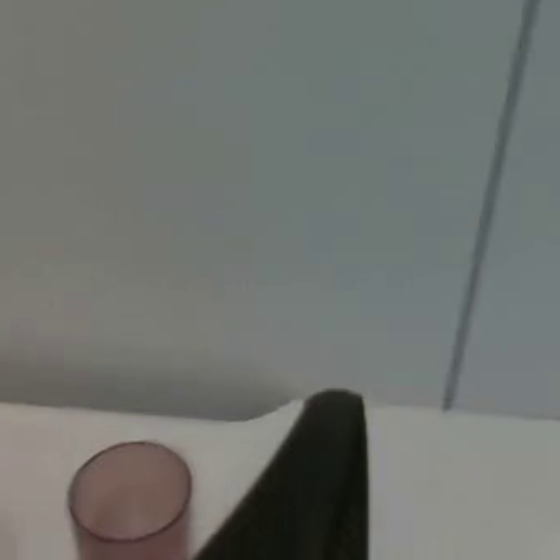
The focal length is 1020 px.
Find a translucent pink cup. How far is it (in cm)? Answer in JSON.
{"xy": [132, 491], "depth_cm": 63.4}
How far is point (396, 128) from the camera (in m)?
0.645
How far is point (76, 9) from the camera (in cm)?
60.1
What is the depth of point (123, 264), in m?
0.724
